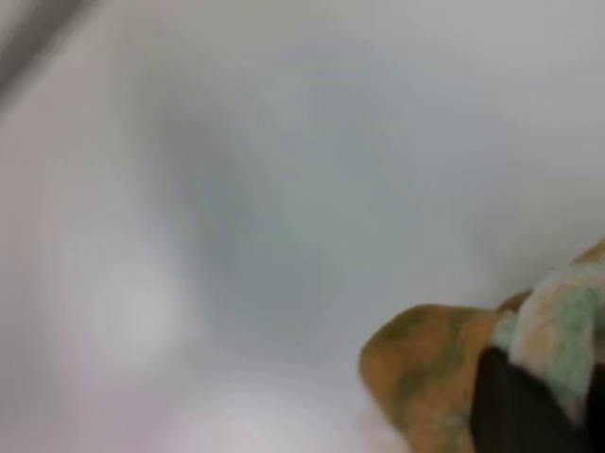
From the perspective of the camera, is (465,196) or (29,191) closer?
(465,196)

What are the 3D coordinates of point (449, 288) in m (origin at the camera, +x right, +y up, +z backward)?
(0.057, -0.016, -0.209)

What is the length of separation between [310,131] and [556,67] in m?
0.095

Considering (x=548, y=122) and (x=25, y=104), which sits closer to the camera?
(x=548, y=122)

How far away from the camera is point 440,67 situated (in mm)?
219

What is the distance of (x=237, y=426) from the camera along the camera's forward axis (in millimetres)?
247

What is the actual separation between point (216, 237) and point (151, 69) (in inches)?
3.87

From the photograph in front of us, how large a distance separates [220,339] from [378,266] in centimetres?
8.1

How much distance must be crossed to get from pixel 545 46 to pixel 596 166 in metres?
0.046

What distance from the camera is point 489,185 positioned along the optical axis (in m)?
0.205

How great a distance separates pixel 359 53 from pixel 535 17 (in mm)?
67

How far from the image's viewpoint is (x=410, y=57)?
0.225 m

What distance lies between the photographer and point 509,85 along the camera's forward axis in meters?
0.206

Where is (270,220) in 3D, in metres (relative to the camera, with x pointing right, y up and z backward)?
(-0.009, 0.010, -0.250)

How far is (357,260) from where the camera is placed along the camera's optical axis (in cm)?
22.8

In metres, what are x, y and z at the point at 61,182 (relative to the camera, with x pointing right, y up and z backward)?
(-0.127, 0.033, -0.319)

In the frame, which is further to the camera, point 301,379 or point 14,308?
point 14,308

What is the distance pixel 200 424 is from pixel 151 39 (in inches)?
7.56

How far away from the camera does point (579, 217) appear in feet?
0.626

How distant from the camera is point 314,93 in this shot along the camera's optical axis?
245 mm

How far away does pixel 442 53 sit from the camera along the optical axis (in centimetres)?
21.9
